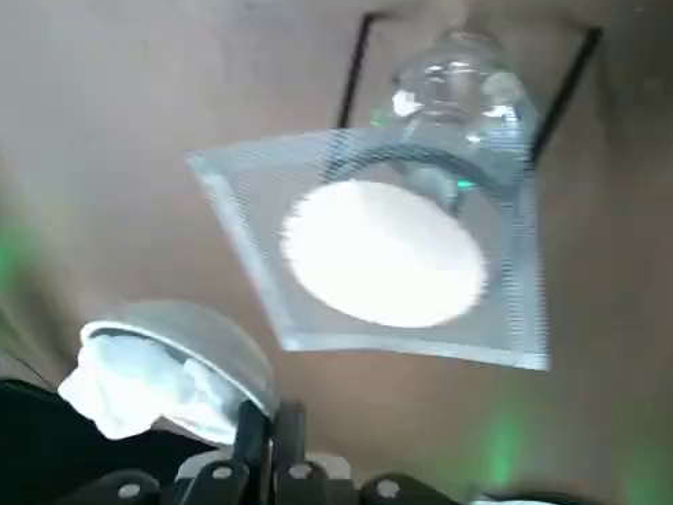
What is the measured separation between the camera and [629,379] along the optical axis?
0.412 metres

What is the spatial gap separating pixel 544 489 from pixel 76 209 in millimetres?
559

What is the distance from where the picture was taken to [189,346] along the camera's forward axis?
5.49 inches

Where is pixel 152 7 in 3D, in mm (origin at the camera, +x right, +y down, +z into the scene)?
(-113, -150, 315)

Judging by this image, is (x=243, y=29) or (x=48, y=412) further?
(x=48, y=412)

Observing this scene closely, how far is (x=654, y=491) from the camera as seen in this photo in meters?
0.511

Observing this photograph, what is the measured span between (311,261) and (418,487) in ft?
0.393

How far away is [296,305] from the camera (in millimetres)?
254

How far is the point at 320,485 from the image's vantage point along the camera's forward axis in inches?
4.09

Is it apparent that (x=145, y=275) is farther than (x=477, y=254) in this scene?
Yes

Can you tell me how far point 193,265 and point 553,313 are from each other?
1.023 ft

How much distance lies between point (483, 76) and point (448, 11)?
0.045 meters

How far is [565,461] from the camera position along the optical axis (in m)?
0.526

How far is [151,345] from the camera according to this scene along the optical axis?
14.8cm

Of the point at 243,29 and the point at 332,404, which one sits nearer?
the point at 243,29

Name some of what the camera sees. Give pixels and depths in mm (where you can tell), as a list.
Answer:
- wire stand (352, 74)
- crucible (188, 345): 140 mm
- mesh mat (510, 306)
- clear glass vessel (458, 85)
- clay (133, 389): 145 mm

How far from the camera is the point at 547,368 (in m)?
0.436

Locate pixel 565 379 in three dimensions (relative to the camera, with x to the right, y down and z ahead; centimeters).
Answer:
(18.3, 10.2, 43.8)
